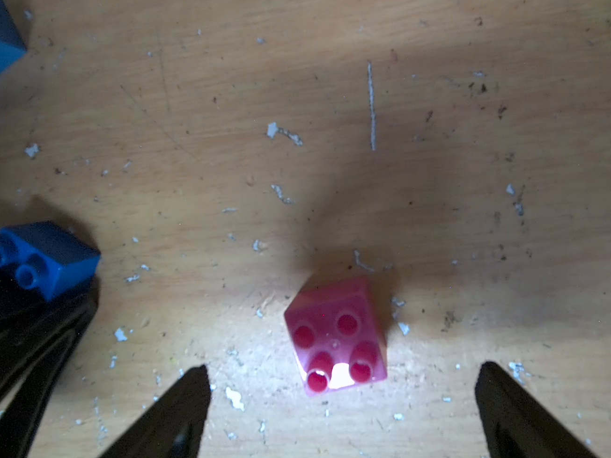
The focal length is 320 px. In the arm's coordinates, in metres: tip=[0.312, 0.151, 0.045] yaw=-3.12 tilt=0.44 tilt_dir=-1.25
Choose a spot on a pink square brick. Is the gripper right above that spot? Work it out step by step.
Pink square brick: pixel (330, 319)
Spot straight below the gripper: (341, 352)
Gap right in the image ≈ -0.004 m
Gap up in the image ≈ 0.012 m
Image right, in the arm's axes = (cos(yaw), sin(yaw)) = (cos(-3.12), sin(-3.12)) = (-1.000, -0.022)
Image up, in the arm's axes = (-sin(yaw), cos(yaw)) = (0.022, -1.000)
Move = gap right · image right + gap up · image up = -0.004 · (-1.000, -0.022) + 0.012 · (0.022, -1.000) = (0.004, -0.012) m
Goal = tip + move = (0.312, 0.151) + (0.004, -0.012) = (0.316, 0.139) m
Length of the move = √(0.004² + (-0.012)²) = 0.013 m
Lined up (within 0.02 m)? 0.013 < 0.02, so yes
